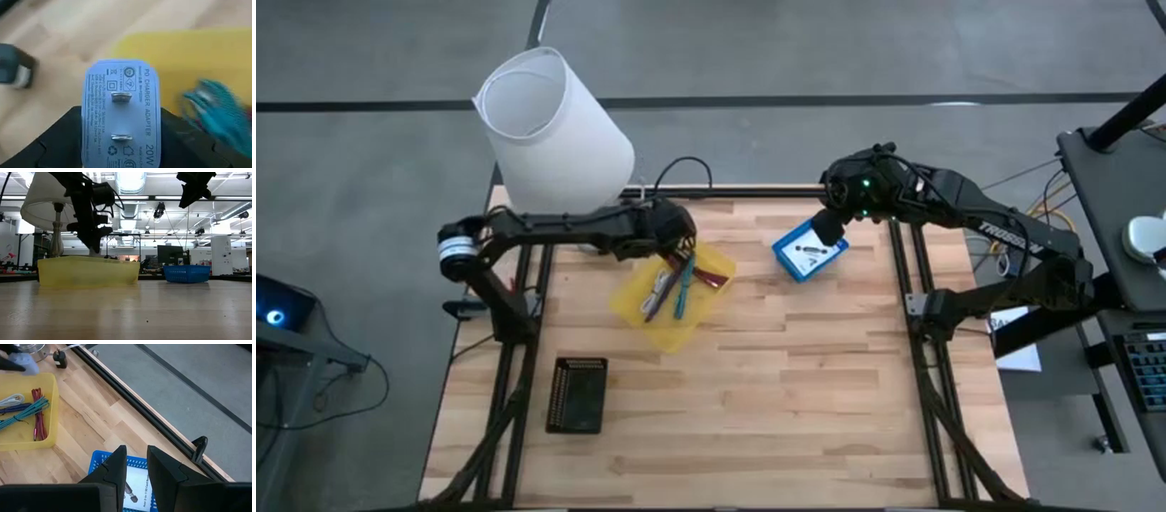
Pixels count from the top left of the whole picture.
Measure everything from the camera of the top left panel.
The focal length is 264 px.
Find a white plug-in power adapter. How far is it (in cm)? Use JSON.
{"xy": [121, 122], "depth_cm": 9.1}
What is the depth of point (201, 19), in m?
0.220
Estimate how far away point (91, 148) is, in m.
0.090
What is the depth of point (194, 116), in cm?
18.1
